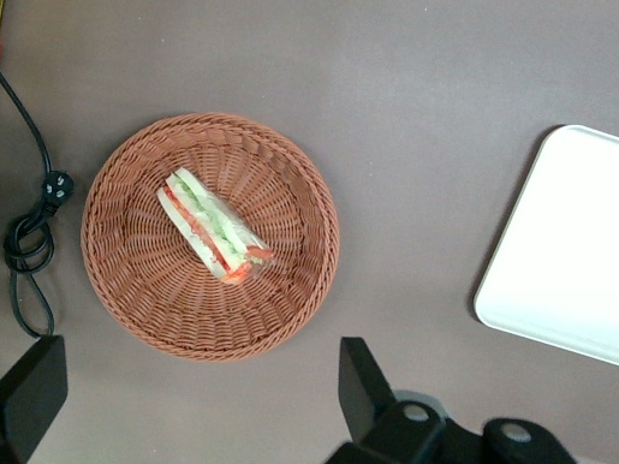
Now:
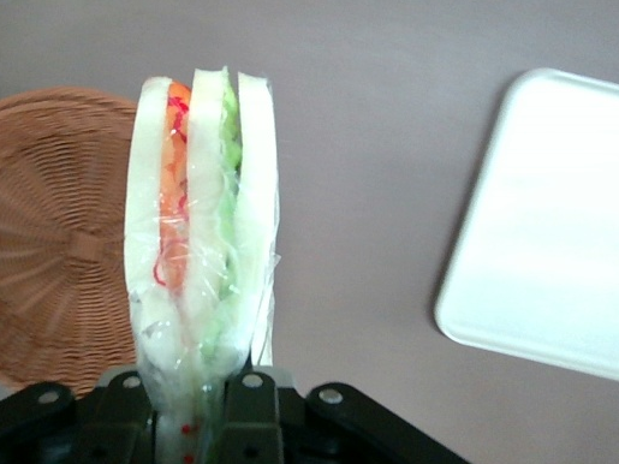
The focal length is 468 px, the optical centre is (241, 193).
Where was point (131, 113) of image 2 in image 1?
[268, 136]
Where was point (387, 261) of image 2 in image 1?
[440, 261]
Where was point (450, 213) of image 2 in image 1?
[492, 227]
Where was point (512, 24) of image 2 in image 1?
[552, 87]
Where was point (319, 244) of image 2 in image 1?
[389, 244]
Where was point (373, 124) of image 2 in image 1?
[440, 155]
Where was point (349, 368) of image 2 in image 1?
[402, 343]
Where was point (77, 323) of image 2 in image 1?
[194, 294]
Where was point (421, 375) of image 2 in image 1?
[458, 352]
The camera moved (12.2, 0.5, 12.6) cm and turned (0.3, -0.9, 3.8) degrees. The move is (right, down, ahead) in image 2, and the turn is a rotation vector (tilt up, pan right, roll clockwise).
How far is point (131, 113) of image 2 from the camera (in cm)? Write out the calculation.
In image 1: (268, 136)
Lens distortion: small
Corrected for the turn = (268, 136) rotated by (-0.3, 0.9, -3.8) degrees = (272, 137)
Shift in x = 272 - 131 = 141 px
Pixels from centre = 272 - 241 = 31 px
Depth = (focal length * move right - pixels from centre * move ahead) / shift = (468 * 12.2 - 31 * 12.6) / 141 = (5709.6 - 390.6) / 141 = 5319 / 141 = 37.7 cm
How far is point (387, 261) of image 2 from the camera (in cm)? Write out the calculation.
In image 1: (440, 261)
Lens distortion: small
Corrected for the turn = (440, 261) rotated by (-0.3, 0.9, -3.8) degrees = (453, 250)
Shift in x = 453 - 387 = 66 px
Pixels from centre = 453 - 241 = 212 px
Depth = (focal length * move right - pixels from centre * move ahead) / shift = (468 * 12.2 - 212 * 12.6) / 66 = (5709.6 - 2671.2) / 66 = 3038.4 / 66 = 46.0 cm
